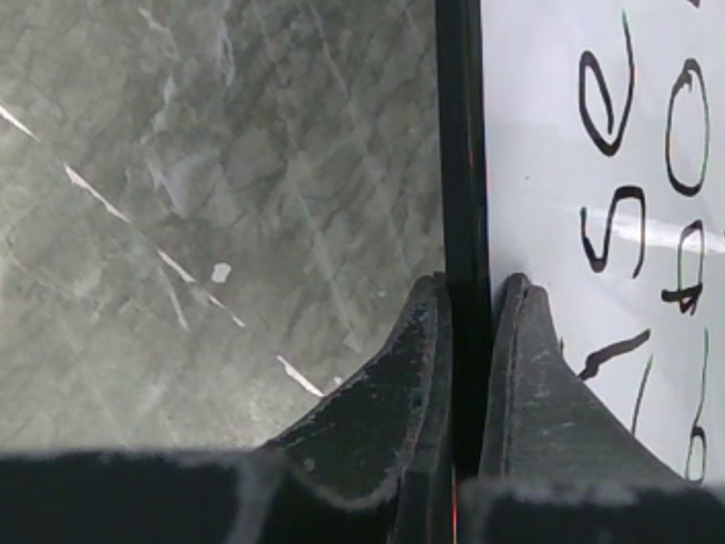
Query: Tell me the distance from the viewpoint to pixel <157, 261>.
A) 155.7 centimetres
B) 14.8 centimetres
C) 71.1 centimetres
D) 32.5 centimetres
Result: D
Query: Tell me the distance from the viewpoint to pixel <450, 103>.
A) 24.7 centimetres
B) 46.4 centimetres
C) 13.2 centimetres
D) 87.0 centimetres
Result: C
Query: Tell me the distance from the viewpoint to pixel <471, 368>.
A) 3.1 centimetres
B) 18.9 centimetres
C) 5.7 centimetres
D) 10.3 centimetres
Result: D
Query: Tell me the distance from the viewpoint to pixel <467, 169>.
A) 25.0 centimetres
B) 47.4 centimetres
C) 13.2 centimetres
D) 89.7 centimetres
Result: C
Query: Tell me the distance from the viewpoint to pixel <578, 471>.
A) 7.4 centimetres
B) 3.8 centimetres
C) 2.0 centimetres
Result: A
